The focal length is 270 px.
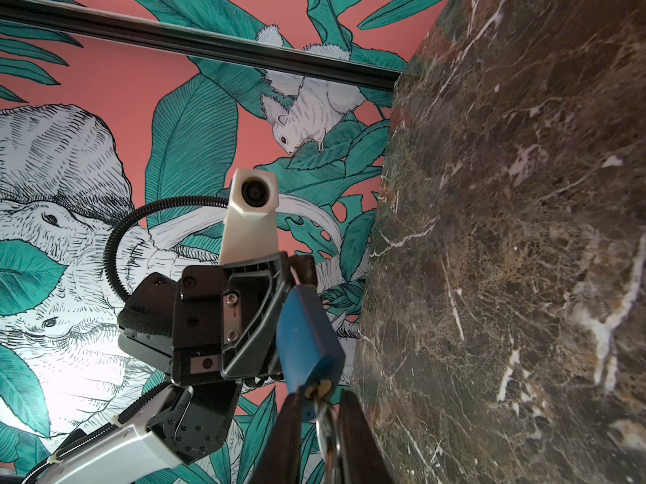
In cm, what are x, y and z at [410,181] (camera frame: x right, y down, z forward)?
(13.4, -8.7, 42.8)

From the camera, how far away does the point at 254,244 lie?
211mm

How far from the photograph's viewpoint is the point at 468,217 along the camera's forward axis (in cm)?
26.2

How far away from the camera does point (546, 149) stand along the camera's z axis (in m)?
0.186

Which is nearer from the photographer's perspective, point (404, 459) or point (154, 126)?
point (404, 459)

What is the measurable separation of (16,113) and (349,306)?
0.844 meters

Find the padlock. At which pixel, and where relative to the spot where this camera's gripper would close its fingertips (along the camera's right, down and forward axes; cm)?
(307,335), offset (-0.3, -2.4, -0.1)

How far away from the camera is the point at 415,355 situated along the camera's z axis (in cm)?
32.6

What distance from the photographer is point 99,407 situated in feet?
2.085

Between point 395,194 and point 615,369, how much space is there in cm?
38.0

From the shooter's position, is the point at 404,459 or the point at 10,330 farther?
the point at 10,330

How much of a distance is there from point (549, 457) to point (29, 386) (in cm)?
97.2

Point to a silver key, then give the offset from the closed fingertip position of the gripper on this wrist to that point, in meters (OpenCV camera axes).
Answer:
(327, 422), offset (0.004, 0.000, -0.009)

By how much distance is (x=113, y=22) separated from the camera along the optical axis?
57.8 cm

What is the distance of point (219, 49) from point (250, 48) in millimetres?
68

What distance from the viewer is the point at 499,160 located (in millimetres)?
231

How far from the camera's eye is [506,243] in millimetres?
209

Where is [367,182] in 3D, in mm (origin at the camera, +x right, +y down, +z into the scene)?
(106, -130, 657)

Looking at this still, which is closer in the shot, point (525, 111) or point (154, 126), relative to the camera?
point (525, 111)
